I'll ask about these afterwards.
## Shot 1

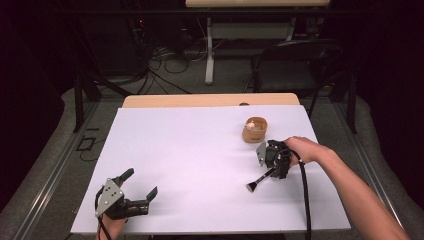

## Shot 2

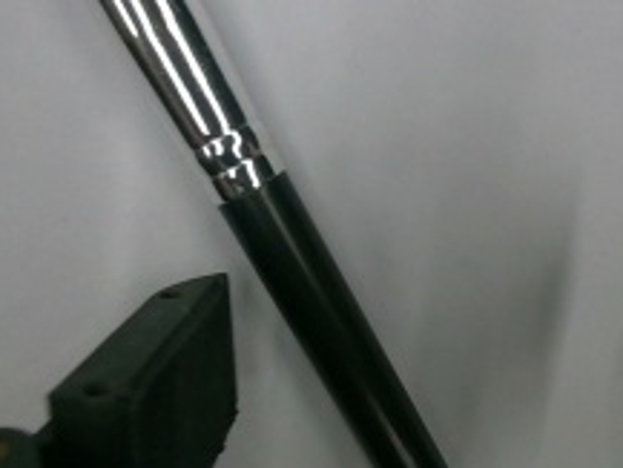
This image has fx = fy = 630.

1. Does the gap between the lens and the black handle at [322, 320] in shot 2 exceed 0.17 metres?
no
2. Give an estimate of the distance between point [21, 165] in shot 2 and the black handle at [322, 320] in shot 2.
0.052 metres
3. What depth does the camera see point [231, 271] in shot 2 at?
0.108 metres
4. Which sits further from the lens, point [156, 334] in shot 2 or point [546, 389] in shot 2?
point [546, 389] in shot 2
